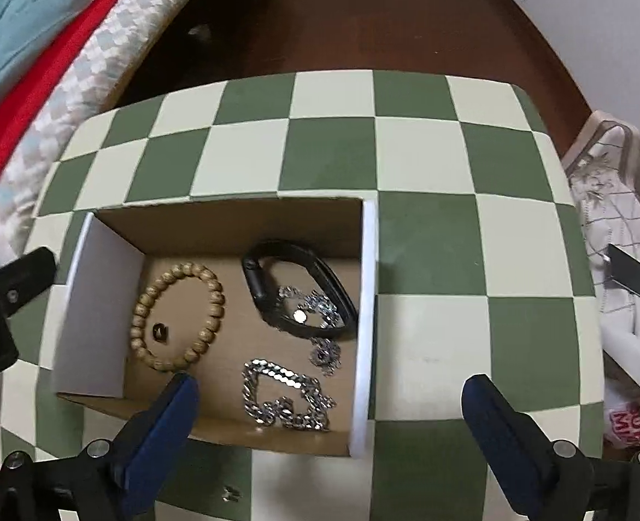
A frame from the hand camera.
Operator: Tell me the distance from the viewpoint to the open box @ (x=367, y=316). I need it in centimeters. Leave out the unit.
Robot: 14.2
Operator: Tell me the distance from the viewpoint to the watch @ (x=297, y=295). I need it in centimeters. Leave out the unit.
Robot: 22.4
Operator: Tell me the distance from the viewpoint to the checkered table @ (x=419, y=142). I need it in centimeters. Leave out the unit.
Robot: 26.3
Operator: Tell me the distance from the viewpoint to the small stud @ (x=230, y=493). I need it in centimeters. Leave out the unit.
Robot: 17.8
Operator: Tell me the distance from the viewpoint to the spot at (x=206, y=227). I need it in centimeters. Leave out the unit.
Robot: 20.3
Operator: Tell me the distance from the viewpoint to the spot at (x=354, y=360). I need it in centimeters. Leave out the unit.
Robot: 20.4
